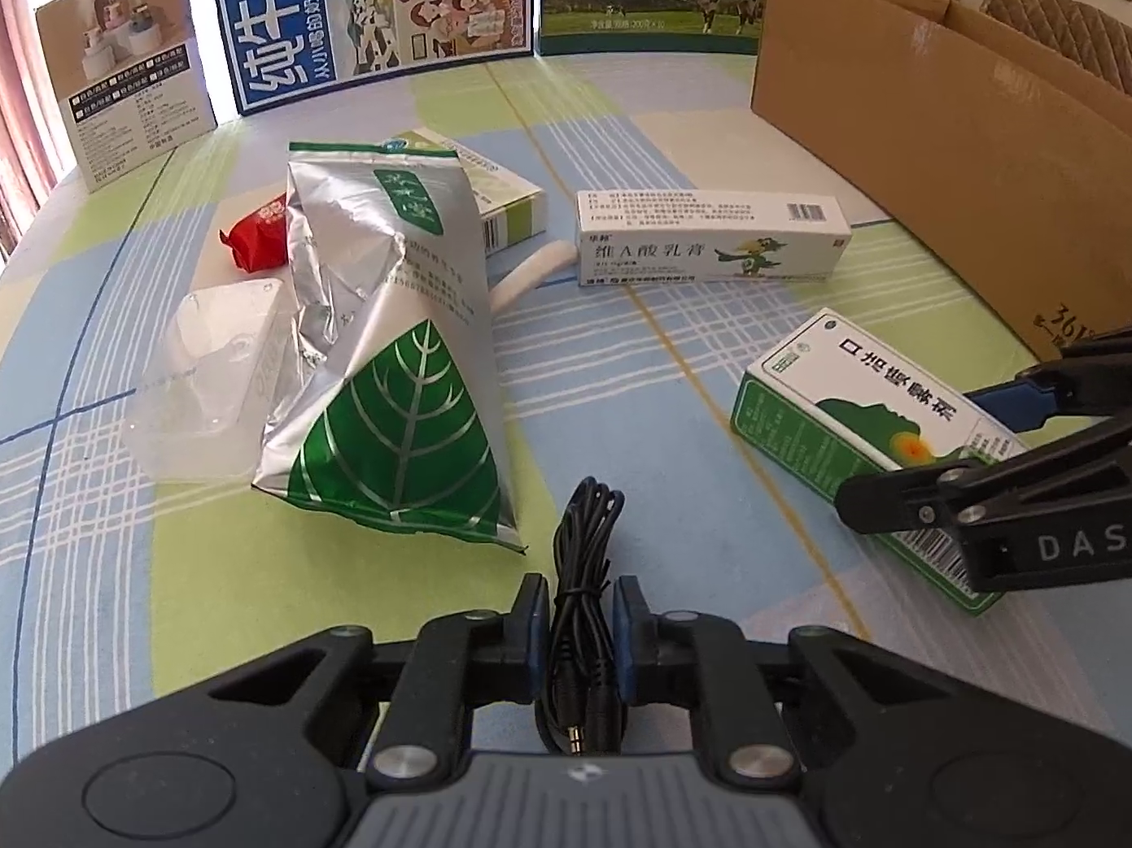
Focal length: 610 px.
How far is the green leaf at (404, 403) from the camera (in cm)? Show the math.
Actual span ≈ 6.0 cm
Edges: (391, 530), (413, 328)
Apparent span = √((413 - 391)² + (530 - 328)²) = 203 px
Depth = focal length · actual span / apparent span = 610 · 6.0 / 203 = 18.0 cm
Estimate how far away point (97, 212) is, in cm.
33.1
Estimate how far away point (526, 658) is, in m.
0.096
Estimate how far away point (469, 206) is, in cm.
23.8
